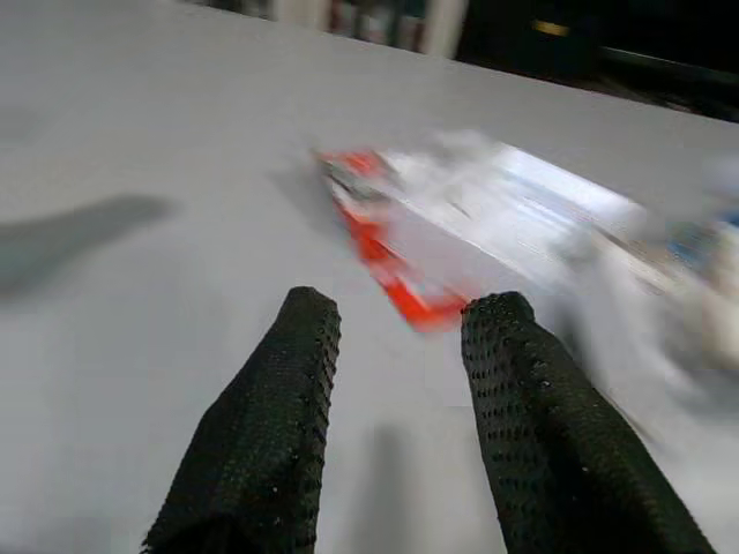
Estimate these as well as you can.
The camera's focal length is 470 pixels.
* **camera-to-spot at pixel [225, 401] distance:** 0.065 m
* **camera-to-spot at pixel [89, 307] distance:** 0.185 m
* **camera-to-spot at pixel [10, 254] distance:** 0.203 m
